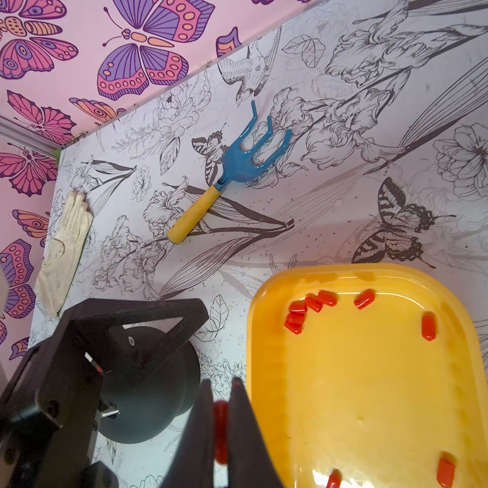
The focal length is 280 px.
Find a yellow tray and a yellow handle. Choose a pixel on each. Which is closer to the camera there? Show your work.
Yellow tray: at (369, 399), depth ≈ 24.9 cm
Yellow handle: at (190, 219), depth ≈ 39.8 cm
Compare the depths: 24.9 < 39.8
Answer: yellow tray
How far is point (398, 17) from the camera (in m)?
0.303
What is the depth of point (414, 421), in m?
0.227
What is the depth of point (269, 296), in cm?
27.0
